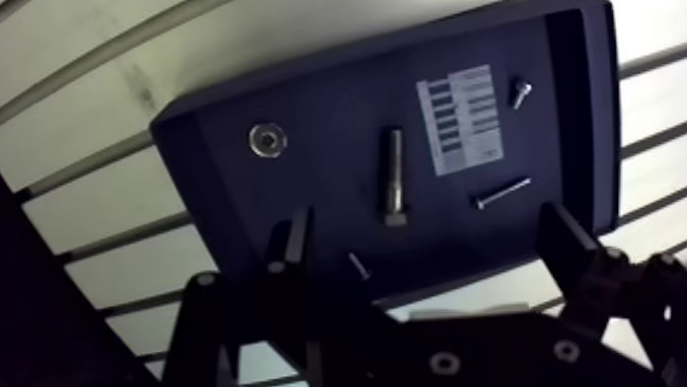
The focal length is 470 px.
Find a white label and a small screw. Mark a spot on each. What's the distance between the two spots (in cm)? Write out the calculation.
White label: at (455, 97), depth ≈ 21.2 cm
Small screw: at (523, 87), depth ≈ 20.4 cm
Offset in the image plane ≈ 3.2 cm
Depth offset = 21.2 - 20.4 = 0.8 cm
Distance = √(offset in the image plane² + depth offset²) = √(3.2² + 0.8²) = 3.3 cm
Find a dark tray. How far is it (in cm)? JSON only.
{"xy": [540, 40], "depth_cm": 20.0}
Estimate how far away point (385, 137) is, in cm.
22.0
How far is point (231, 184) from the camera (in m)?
0.230
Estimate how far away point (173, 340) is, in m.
0.096
